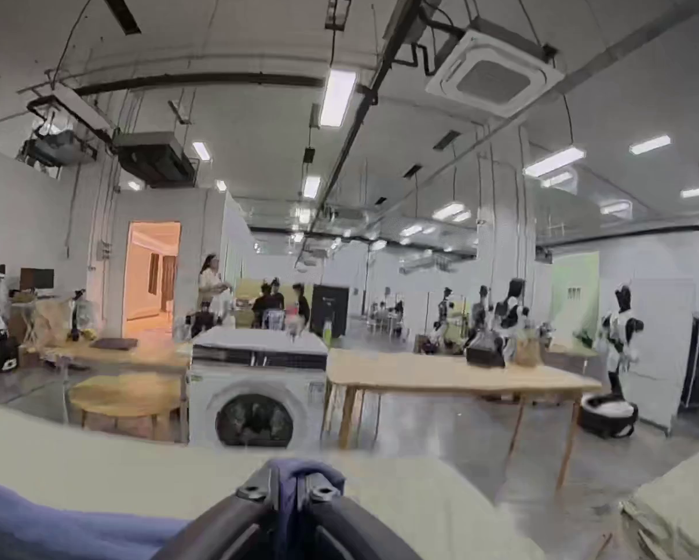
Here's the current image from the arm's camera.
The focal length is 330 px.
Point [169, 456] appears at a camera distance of 0.742 m.
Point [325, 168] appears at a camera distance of 8.901 m.
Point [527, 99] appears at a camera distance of 2.795 m.
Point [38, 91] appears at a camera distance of 2.917 m.
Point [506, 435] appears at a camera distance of 2.680 m.
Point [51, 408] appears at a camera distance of 1.759 m.
